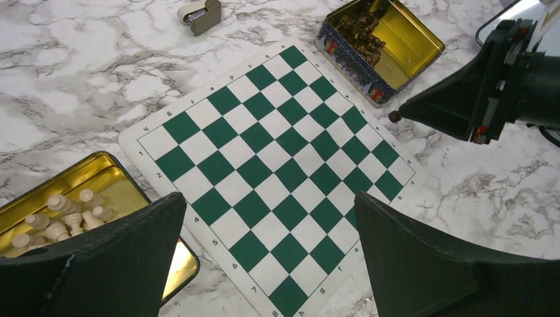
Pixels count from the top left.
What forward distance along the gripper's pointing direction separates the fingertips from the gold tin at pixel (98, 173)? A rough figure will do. About 0.13 metres.
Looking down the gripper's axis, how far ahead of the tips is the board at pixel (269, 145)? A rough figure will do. About 0.20 metres.
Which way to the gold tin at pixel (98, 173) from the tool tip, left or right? Left.
